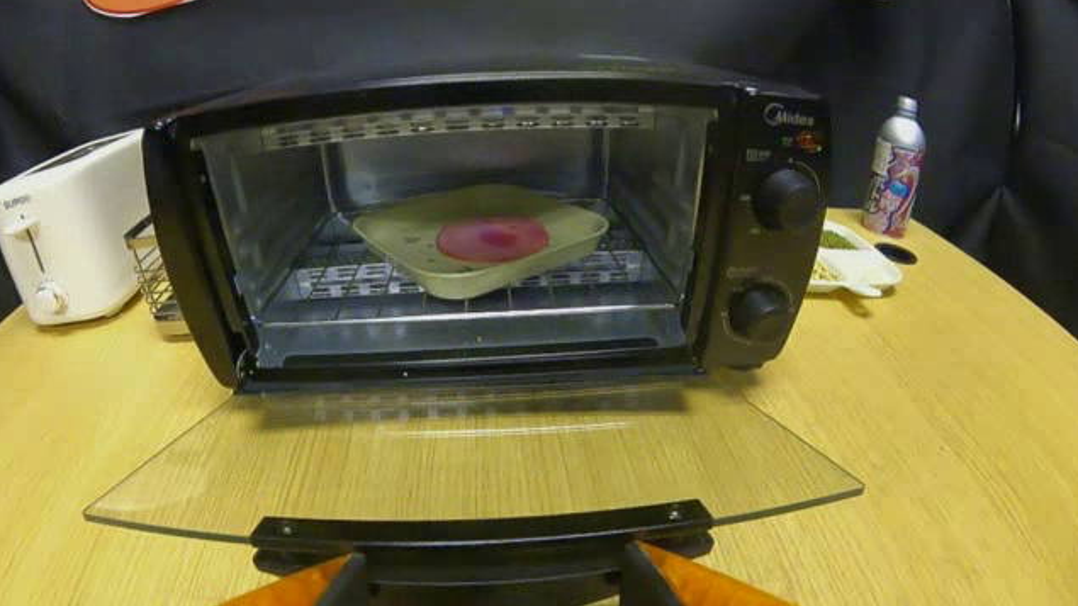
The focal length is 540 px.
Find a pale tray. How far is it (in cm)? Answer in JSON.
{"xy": [572, 226], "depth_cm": 35.3}
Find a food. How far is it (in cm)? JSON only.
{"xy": [493, 240], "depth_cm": 33.9}
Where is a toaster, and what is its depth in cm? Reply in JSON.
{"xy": [70, 230], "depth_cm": 33.7}
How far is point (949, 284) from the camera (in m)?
0.423
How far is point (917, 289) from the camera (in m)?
0.413
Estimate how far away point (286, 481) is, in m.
0.254
